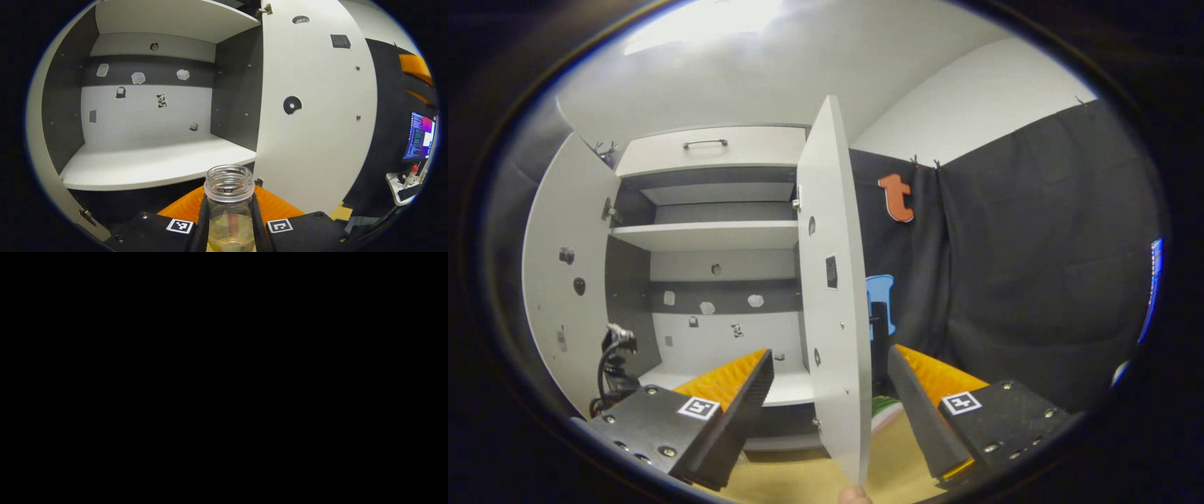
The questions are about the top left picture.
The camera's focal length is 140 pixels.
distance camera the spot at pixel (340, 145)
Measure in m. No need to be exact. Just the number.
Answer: 0.17
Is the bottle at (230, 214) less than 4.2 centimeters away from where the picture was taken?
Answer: No
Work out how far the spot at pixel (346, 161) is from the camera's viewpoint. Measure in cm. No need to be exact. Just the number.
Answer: 16
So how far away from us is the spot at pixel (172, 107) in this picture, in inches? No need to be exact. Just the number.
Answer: 17
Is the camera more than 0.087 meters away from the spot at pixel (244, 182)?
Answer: Yes
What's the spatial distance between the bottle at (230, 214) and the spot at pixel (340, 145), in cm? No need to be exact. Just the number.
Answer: 20
